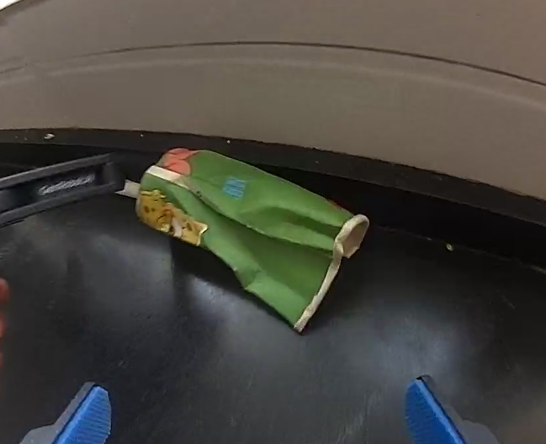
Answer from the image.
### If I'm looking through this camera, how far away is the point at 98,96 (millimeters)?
It's roughly 263 millimeters from the lens.

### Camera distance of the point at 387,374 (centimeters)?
Its depth is about 20.2 centimeters.

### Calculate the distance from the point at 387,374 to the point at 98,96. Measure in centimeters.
Approximately 26.1 centimeters.

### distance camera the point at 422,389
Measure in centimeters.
The depth is 10.1 centimeters.

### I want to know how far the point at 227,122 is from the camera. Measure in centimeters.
It's 24.2 centimeters away.

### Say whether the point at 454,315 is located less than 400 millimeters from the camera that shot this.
Yes

